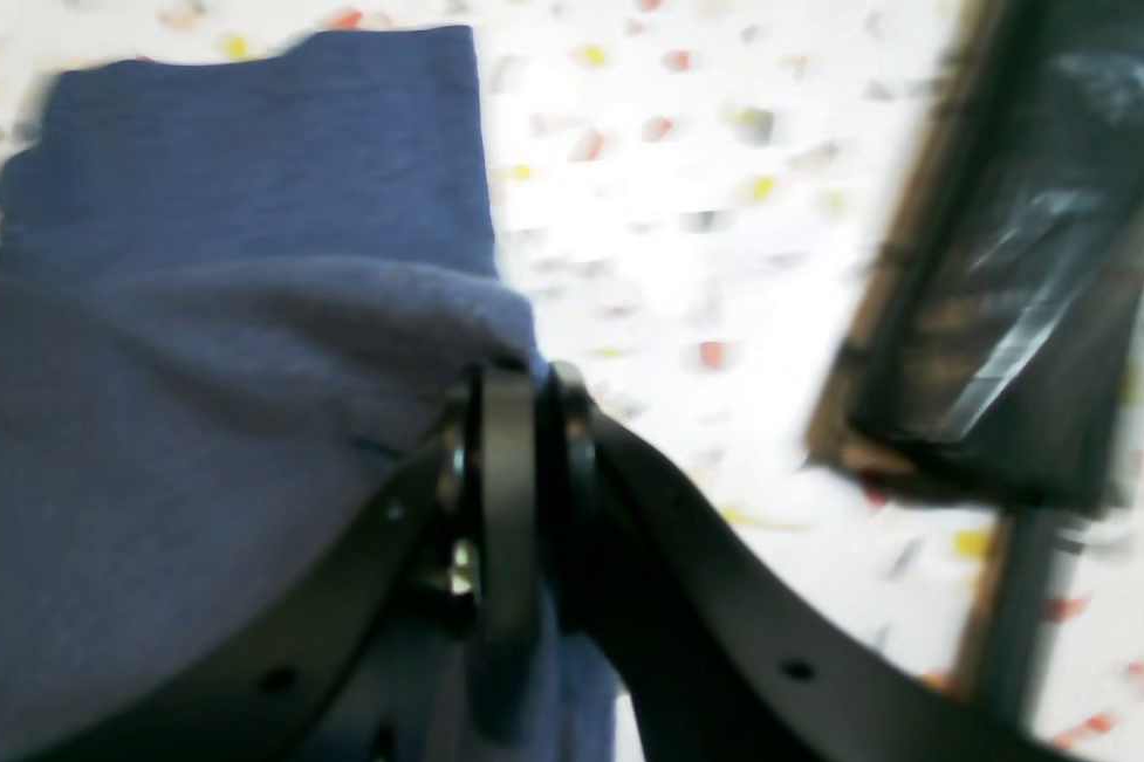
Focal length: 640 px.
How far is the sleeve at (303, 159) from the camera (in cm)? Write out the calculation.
Real size ≈ 15.6 cm
Edges: (1, 173), (482, 151)
Apparent size = √((482 - 1)² + (173 - 151)²) = 482 px
Depth = focal length · real size / apparent size = 640 · 15.6 / 482 = 20.7 cm
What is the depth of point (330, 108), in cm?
20.3
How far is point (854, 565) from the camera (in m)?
0.206
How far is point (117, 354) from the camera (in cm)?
18.6
